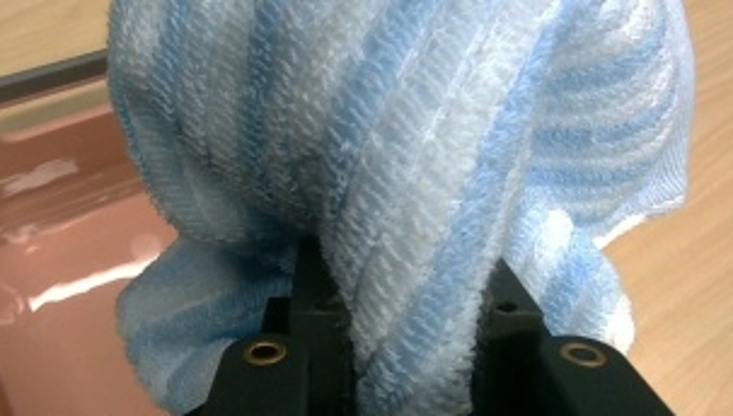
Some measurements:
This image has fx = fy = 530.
Based on this photo, what's the distance between the surface at 407,247 and the surface at 233,274, in inches? No need to be exact.
=> 2 in
how far away is the towel seen at 414,151 from the camera in this shot
(in inches) No need to be exact.
=> 3 in
Find out if the surface at 673,315 is farther than 7 in from the camera
=> yes
Which one is closer up, the surface at 572,170 or the surface at 298,160?
=> the surface at 298,160
